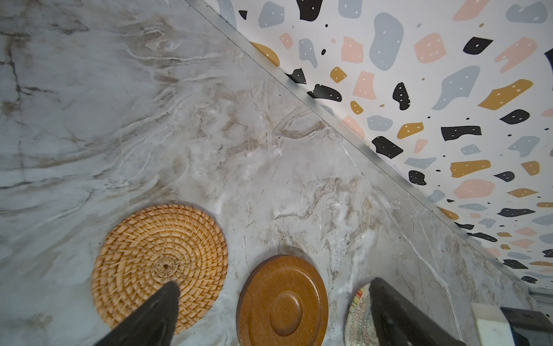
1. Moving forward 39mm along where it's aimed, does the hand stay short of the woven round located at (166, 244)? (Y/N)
Y
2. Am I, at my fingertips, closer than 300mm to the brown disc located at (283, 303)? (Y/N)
Y
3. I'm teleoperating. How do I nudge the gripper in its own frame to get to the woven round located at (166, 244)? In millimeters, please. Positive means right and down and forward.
(-96, 39, 75)
